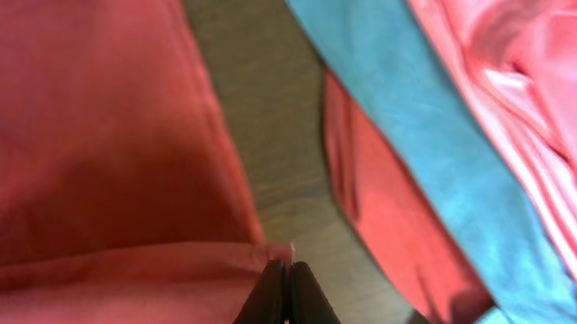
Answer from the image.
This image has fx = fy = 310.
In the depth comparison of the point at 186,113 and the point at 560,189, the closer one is the point at 560,189.
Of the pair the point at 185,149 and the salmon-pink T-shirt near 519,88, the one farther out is the point at 185,149.
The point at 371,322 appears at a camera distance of 21.6 centimetres.
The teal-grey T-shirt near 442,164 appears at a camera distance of 18.9 centimetres.
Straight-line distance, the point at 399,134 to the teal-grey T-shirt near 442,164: 3.2 centimetres.
